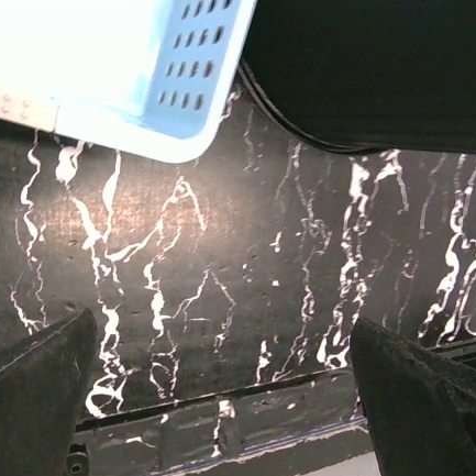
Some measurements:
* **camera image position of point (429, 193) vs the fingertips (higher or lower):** higher
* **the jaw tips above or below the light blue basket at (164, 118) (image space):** below
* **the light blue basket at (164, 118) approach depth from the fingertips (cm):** 12.1
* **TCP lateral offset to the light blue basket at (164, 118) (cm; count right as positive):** -3.1
